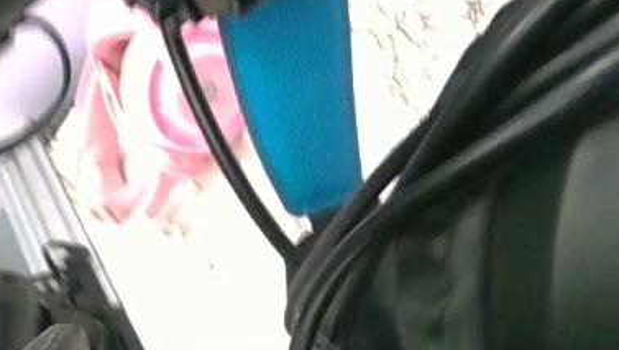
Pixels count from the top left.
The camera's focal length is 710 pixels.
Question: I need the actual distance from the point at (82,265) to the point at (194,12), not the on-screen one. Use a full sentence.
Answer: The vector from the point at (82,265) to the point at (194,12) has a length of 0.541 m.

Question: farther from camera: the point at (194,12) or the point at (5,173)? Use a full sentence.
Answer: In terms of distance to the camera, between the point at (194,12) and the point at (5,173) the larger belongs to the point at (5,173).

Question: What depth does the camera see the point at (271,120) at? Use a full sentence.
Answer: The photo places the point at (271,120) at a depth of 0.209 m.

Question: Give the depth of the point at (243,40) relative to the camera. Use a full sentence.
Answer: The point at (243,40) is at a depth of 0.196 m.

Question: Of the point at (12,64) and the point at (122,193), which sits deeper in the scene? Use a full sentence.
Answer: Between the point at (12,64) and the point at (122,193), the object deeper in the scene is the point at (12,64).

